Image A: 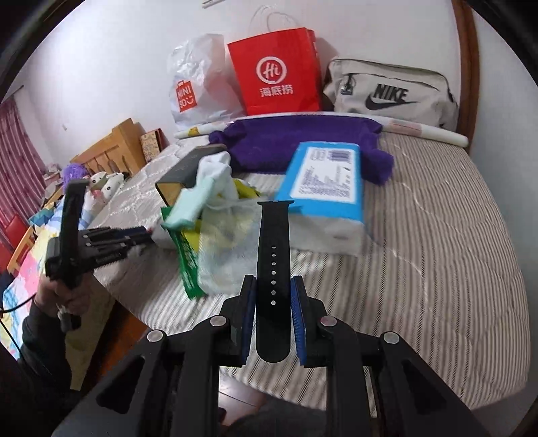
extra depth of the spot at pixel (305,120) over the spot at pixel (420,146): 0.094 meters
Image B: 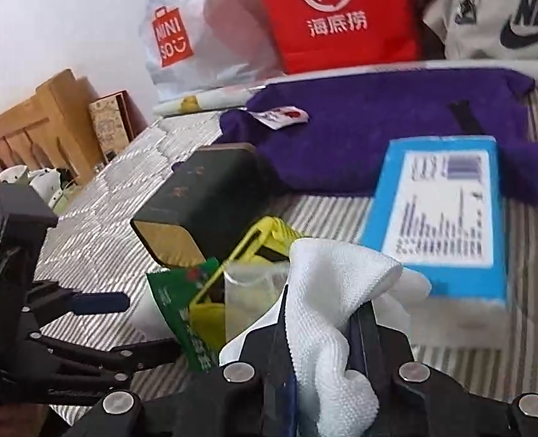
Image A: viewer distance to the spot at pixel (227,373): 0.156 meters
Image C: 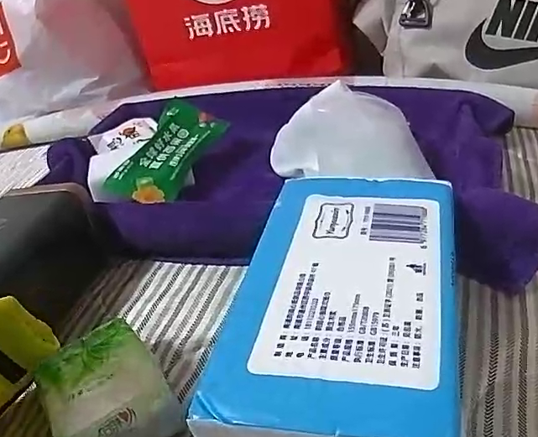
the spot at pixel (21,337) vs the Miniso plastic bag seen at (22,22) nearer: the spot at pixel (21,337)
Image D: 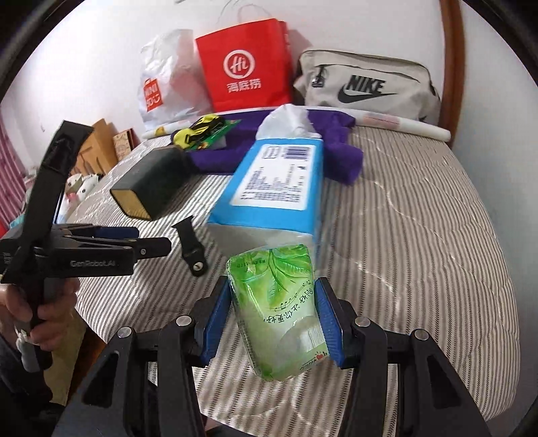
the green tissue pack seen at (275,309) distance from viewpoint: 0.107 meters
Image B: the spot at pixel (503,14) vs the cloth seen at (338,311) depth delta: 0.295 meters
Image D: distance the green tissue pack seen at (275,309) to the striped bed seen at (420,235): 0.194 meters
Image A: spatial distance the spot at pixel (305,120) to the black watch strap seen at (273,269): 0.438 meters
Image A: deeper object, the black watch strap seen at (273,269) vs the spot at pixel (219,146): the spot at pixel (219,146)
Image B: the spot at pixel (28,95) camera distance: 1.219 meters
